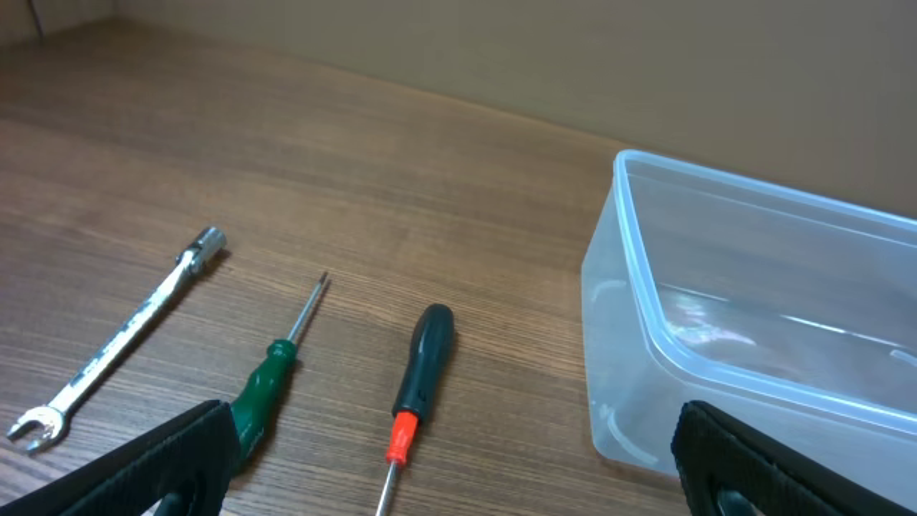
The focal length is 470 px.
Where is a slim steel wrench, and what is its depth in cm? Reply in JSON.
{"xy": [49, 416], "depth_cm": 20.5}
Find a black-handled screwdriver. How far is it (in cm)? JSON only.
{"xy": [434, 330], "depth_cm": 26.9}
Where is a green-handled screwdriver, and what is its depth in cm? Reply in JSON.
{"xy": [255, 402], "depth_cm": 22.1}
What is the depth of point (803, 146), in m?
0.544
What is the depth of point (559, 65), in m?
0.540
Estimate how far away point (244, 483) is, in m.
0.203
